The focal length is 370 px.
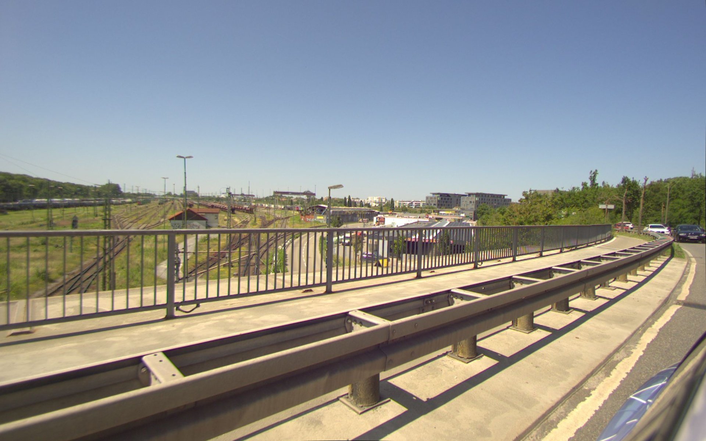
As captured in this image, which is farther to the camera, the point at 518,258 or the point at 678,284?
the point at 518,258

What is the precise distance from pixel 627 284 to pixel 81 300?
41189 mm

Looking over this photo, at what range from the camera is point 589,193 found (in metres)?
62.6

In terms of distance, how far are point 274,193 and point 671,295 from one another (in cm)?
4372

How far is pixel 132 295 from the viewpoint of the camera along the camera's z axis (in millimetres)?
36241

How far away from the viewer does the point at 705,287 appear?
26.1 ft

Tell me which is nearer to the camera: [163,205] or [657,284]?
[657,284]

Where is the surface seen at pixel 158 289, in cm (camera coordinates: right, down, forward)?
(-2008, 748, 3860)

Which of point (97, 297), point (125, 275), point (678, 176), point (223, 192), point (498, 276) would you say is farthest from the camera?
point (678, 176)

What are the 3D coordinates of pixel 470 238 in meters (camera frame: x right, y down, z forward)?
(2.89, 0.51, 8.67)

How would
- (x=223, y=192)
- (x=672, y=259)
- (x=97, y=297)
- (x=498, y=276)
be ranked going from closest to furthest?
(x=498, y=276) → (x=672, y=259) → (x=97, y=297) → (x=223, y=192)

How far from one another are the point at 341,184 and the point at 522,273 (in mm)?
12173

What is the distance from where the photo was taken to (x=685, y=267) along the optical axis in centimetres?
1080

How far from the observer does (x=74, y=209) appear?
44657 millimetres

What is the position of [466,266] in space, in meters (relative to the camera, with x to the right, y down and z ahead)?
(2.88, 1.19, 8.89)

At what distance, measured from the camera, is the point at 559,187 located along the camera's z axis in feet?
251

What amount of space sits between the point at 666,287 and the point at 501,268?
3.14 m

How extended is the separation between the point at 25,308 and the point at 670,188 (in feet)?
352

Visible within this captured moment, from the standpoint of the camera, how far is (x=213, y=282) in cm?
4227

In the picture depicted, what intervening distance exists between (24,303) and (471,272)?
4075cm

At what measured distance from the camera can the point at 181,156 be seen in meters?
26.4

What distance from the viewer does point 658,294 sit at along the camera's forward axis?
22.1 ft

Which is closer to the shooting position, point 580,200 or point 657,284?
point 657,284
